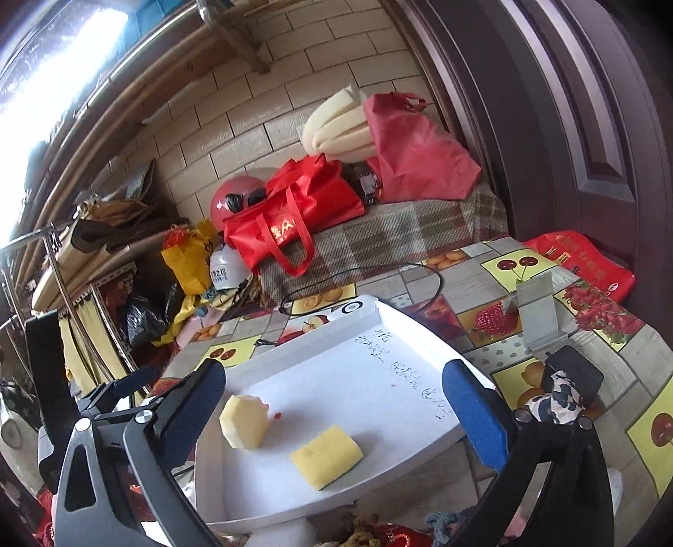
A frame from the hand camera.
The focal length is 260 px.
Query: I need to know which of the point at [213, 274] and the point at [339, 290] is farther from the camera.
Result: Between the point at [339, 290] and the point at [213, 274], the one that lies farther from the camera is the point at [213, 274].
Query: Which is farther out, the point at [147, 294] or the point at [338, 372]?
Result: Between the point at [147, 294] and the point at [338, 372], the greater distance from the camera belongs to the point at [147, 294].
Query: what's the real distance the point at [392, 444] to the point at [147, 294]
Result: distance from the point at [392, 444] to the point at [147, 294] is roughly 110.7 centimeters
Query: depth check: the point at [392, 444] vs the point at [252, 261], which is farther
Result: Given the point at [392, 444] and the point at [252, 261], the farther one from the lens is the point at [252, 261].
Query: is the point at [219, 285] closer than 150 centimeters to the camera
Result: Yes.
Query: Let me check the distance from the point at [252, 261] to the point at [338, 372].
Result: A string stretched from the point at [252, 261] to the point at [338, 372] would measure 49.2 centimeters.
